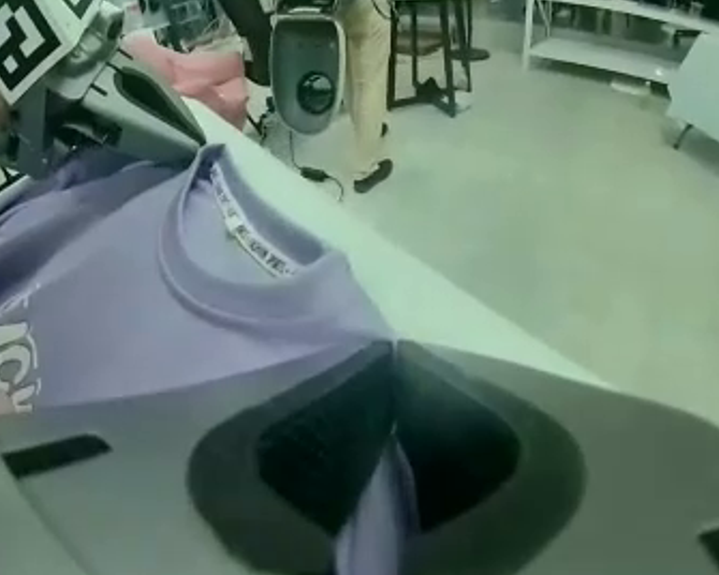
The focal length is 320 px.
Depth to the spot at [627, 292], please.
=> I'd say 91.1 centimeters.
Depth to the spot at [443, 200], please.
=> I'd say 134.5 centimeters.
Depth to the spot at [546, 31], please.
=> I'd say 202.9 centimeters.
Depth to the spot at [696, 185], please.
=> I'd say 103.1 centimeters.
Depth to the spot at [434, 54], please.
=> I'd say 244.2 centimeters.
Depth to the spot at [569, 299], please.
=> I'd say 96.3 centimeters.
